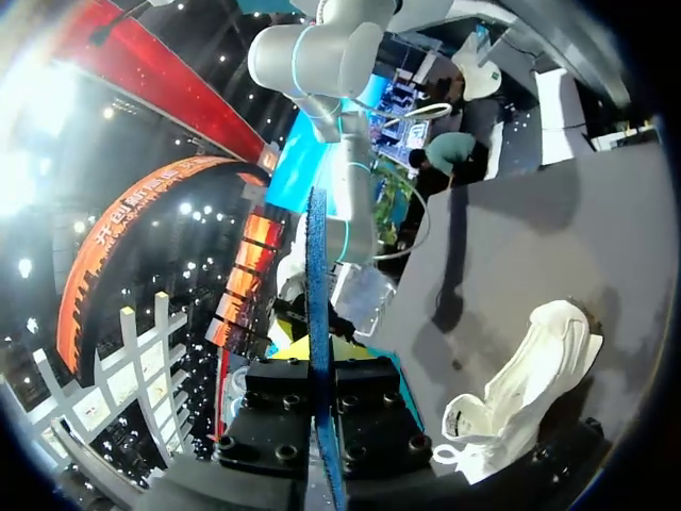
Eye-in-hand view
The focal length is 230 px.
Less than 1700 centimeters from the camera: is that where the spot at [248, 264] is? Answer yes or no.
Yes.
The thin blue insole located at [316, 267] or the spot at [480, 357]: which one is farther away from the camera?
The spot at [480, 357].
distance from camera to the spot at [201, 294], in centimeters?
639.3 centimeters.
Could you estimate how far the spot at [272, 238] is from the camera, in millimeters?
6845 millimeters.
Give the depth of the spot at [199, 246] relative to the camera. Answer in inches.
225.4 inches.
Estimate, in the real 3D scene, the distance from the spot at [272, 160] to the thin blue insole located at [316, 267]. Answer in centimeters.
764.3 centimeters.
